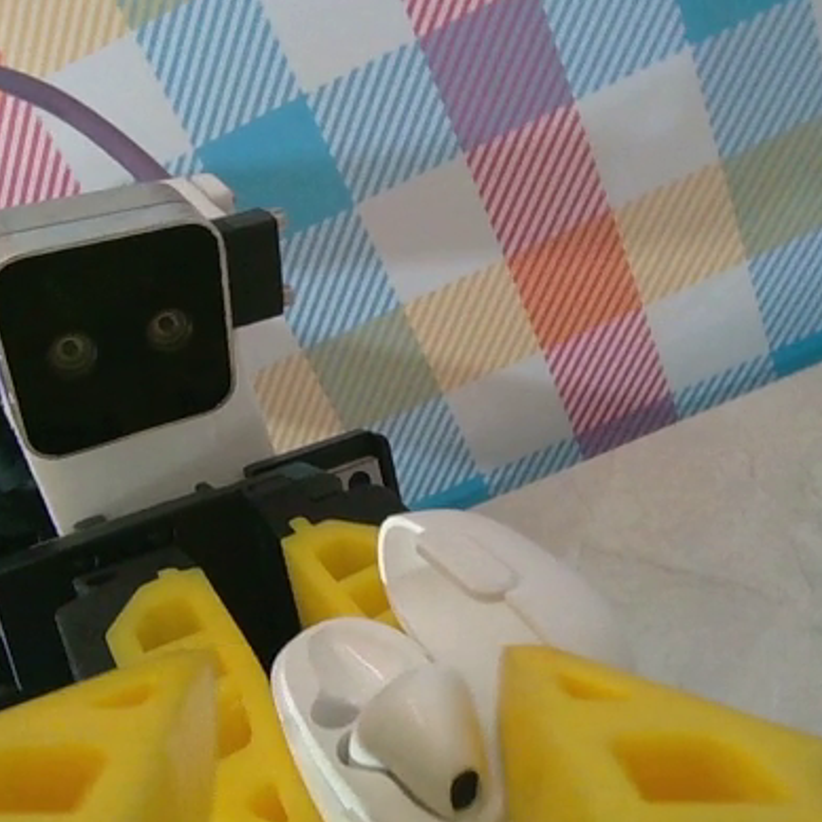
Does the case near (332, 704) fall inside a 3 centimeters band around the gripper's pointing axis? (Note: this means at most that distance away.)
Yes or no? -> Yes.
If the fingertips moved straight toward the earbud near (421, 734) and could travel 2 centimeters, would they fall short of it? Yes or no? -> No.
